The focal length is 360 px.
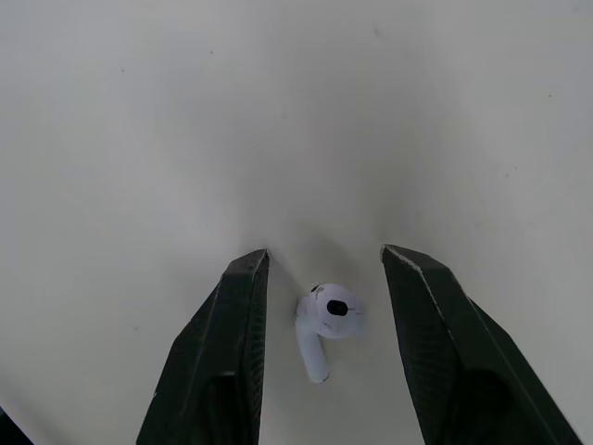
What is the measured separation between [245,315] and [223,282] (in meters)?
0.01

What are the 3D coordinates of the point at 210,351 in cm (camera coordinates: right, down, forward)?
(-1.5, 2.2, 6.2)

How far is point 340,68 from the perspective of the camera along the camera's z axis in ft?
0.30

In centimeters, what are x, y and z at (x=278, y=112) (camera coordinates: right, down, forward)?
(-0.5, -2.9, 9.3)

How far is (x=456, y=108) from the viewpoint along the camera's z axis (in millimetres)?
97

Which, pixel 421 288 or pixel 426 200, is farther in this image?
pixel 426 200

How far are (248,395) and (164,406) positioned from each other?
14mm

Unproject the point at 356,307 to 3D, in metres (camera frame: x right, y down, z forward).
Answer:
(0.016, 0.023, 0.100)

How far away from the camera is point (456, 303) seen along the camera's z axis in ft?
0.22

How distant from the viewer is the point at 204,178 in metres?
0.10

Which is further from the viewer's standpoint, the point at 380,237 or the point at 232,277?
the point at 380,237

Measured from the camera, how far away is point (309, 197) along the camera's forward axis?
0.323 feet

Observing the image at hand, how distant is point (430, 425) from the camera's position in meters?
0.07

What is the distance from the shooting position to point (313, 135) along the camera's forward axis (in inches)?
3.75

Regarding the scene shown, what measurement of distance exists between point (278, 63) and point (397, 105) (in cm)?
3.3

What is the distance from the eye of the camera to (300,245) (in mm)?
101

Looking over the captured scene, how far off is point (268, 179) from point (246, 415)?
2.23 inches

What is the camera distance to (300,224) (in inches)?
3.93

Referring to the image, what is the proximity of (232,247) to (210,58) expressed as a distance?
0.160ft

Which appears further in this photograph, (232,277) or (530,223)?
(530,223)
